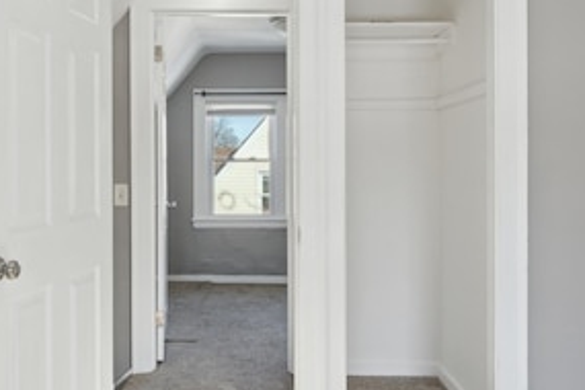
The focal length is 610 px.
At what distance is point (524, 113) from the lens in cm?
236

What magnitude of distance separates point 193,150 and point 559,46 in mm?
4314

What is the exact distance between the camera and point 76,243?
2.03 meters

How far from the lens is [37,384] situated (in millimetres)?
1813

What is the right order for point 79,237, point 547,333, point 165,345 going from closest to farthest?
point 79,237 < point 547,333 < point 165,345

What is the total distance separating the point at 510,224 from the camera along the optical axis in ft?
7.78

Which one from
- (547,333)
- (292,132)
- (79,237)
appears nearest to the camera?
(79,237)

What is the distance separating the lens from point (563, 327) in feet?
7.91

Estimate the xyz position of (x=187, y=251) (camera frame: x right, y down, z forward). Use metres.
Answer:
(-1.08, 0.56, 6.20)

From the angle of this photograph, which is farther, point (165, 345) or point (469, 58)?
point (165, 345)

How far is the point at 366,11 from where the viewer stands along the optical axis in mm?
3304

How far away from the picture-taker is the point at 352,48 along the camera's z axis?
321cm

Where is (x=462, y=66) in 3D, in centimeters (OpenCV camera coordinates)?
(79, -61, 292)

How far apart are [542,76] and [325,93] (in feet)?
2.68

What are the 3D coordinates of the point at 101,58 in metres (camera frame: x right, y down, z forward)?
(-0.71, -0.51, 2.21)

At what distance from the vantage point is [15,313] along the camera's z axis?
5.51ft

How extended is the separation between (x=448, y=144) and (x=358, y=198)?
529 millimetres

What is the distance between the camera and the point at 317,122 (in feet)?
7.69

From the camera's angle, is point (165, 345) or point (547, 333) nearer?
point (547, 333)

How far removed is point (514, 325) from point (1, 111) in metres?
1.93

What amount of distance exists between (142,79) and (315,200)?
1.36 meters

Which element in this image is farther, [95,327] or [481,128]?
[481,128]

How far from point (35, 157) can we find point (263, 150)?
4638 millimetres
